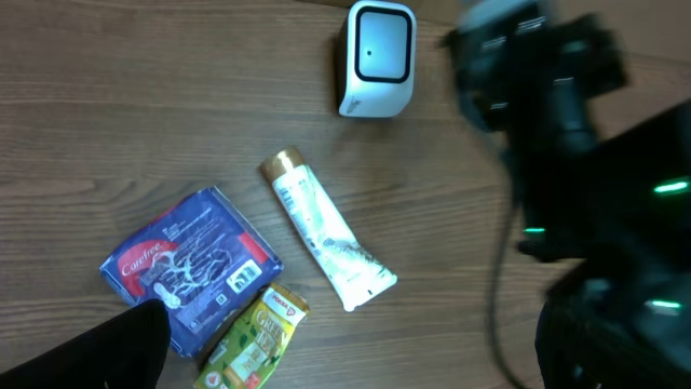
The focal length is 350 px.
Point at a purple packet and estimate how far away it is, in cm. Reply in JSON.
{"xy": [198, 263], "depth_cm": 34.8}
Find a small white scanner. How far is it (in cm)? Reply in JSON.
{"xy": [375, 50], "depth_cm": 42.1}
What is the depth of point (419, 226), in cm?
48.9
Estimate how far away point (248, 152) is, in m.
0.436
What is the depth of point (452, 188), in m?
0.513
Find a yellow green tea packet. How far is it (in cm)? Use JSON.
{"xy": [245, 357], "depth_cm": 36.2}
